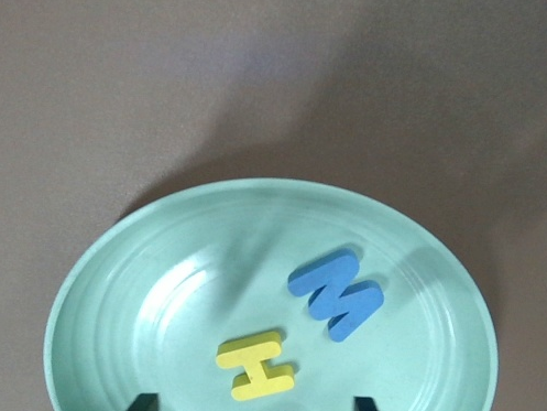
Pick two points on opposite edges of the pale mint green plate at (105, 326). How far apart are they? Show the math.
Physical size ≈ 19.1 cm
Opposite edges: (43, 351), (496, 351)
Apparent size = 496 − 43 = 453 px
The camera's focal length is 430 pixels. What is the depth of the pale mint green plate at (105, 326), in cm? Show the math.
Distance = focal length × physical size ÷ apparent size = 430 × 19.1 ÷ 453 = 18.1 cm
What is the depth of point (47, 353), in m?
0.18
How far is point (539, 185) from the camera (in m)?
0.17
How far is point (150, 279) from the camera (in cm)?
18.9
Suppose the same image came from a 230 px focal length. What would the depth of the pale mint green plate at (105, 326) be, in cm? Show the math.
Distance = focal length × physical size ÷ apparent size = 230 × 19.1 ÷ 453 = 9.7 cm
